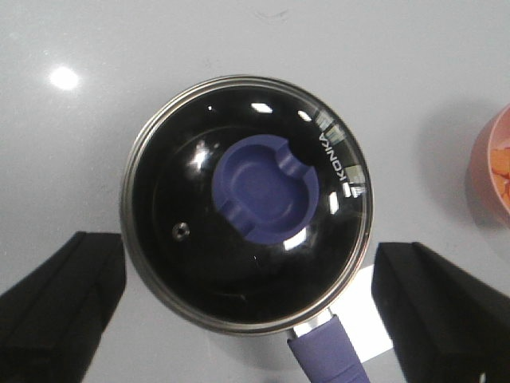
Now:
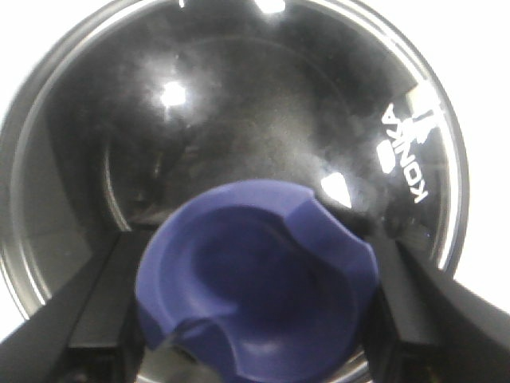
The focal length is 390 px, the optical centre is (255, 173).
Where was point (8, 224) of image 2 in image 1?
[120, 198]
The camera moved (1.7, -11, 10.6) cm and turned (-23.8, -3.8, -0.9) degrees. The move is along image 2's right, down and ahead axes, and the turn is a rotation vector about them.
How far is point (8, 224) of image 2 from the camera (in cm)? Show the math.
Same point in image 1: (120, 198)
Lens distortion: small
Corrected for the turn = (120, 198) rotated by (23.8, 3.8, 0.9) degrees = (142, 29)
Parallax in y = 29 − 224 = -195 px
Pixels from centre = 29 − 173 = -144 px
Depth = (focal length × move down − pixels from centre × move ahead) ÷ parallax = (390 × (-11) − (-144) × 10.6) ÷ (-195) = (-4290 − (-1526.4)) ÷ (-195) = -2763.6 ÷ (-195) = 14.2 cm
